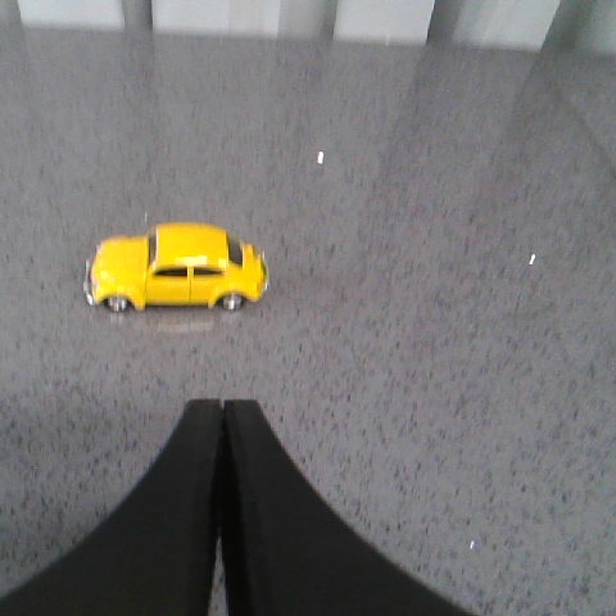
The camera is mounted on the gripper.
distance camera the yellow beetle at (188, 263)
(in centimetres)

36.7 cm

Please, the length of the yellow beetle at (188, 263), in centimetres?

10.9 cm

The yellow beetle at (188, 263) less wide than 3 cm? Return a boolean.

False

